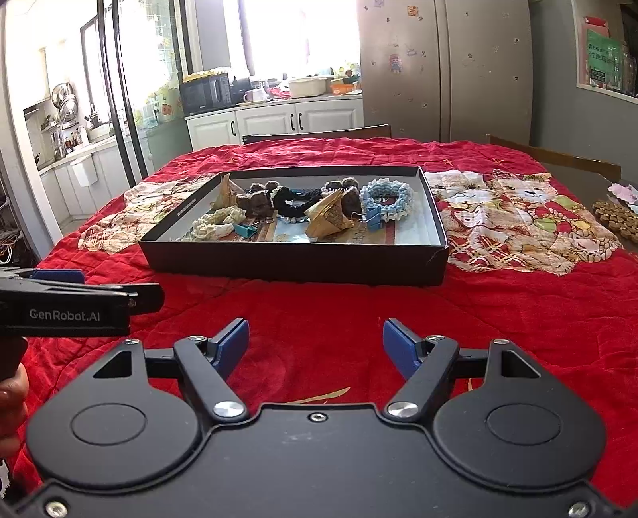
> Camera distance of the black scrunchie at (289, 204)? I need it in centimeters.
~36.4 centimeters
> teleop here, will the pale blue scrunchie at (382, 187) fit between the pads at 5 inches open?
Yes
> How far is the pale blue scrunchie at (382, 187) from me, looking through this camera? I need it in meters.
~0.353 meters
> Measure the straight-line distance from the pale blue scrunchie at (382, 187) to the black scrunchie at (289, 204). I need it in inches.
~4.6 inches
